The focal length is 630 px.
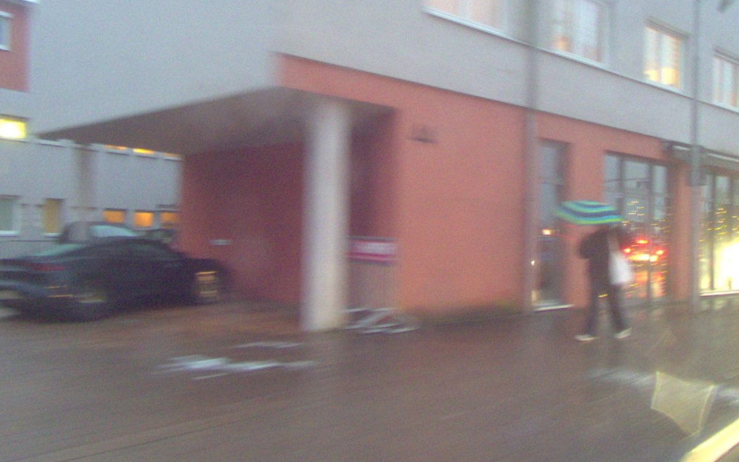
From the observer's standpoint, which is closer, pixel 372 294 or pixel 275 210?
pixel 372 294

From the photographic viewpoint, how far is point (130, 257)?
33.4 feet

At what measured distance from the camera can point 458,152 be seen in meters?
9.51

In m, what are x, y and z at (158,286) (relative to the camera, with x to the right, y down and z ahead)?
(-3.56, 0.90, 10.50)

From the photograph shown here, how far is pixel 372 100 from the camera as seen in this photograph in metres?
8.54

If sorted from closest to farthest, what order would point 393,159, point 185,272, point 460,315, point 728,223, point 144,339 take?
1. point 144,339
2. point 393,159
3. point 460,315
4. point 185,272
5. point 728,223

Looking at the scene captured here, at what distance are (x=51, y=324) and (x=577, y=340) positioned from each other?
23.6ft

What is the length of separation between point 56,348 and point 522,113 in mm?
7594

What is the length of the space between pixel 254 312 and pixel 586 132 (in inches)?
266

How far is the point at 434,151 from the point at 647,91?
597 centimetres

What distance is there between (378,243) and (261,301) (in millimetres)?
4019

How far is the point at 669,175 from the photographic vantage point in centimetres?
1393

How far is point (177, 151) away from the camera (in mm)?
14101

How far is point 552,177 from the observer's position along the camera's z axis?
36.5 feet

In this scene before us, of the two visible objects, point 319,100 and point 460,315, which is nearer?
point 319,100

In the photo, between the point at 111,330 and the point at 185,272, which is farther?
the point at 185,272

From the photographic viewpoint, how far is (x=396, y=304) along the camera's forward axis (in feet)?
28.9

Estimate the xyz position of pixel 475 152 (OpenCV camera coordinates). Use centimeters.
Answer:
(164, -117, 973)

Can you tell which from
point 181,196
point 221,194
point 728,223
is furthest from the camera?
point 728,223

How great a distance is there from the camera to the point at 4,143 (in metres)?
23.7

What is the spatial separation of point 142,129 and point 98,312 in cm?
341

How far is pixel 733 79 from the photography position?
15.8m

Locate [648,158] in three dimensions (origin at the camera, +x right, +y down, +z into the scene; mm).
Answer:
(5866, -1471, 13251)
